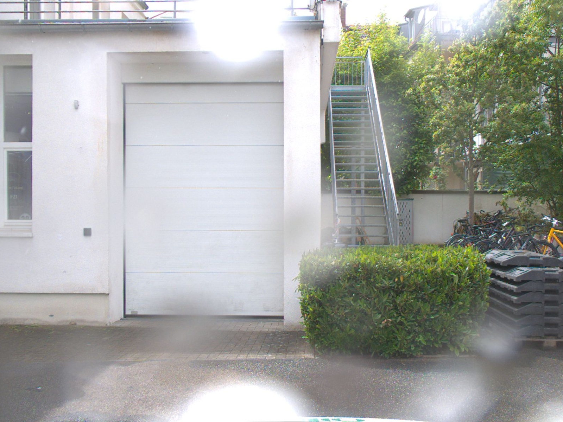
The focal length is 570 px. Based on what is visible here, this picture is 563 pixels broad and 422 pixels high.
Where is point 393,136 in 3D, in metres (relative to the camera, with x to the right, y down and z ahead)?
(3.53, -2.25, 17.89)

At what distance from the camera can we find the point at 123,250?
8.50m

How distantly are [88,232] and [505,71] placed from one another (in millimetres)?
13084

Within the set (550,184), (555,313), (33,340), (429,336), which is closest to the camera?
(429,336)

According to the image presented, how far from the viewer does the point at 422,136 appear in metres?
18.9

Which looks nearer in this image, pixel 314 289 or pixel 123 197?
pixel 314 289

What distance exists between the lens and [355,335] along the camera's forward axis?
5.77 m

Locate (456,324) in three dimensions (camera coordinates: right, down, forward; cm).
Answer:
(178, 110, 575)

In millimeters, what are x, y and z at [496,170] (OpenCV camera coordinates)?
(6369, -1159, 16738)

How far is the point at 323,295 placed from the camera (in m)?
5.81

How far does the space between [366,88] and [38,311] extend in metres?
10.8

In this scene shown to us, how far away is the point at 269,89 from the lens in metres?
8.53

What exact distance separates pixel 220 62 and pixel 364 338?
4565mm

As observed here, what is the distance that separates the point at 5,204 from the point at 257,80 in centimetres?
407

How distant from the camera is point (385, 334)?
5725mm

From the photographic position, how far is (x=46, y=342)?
7720 millimetres

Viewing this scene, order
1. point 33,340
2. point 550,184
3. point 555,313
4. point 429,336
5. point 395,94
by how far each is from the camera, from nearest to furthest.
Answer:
point 429,336
point 555,313
point 33,340
point 550,184
point 395,94

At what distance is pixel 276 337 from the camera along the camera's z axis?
819 centimetres

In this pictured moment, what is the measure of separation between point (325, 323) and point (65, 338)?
392cm

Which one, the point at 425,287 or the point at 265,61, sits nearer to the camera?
the point at 425,287

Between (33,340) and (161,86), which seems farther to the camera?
(161,86)

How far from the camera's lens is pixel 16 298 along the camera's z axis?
7.87m

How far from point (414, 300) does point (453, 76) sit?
29.1 feet
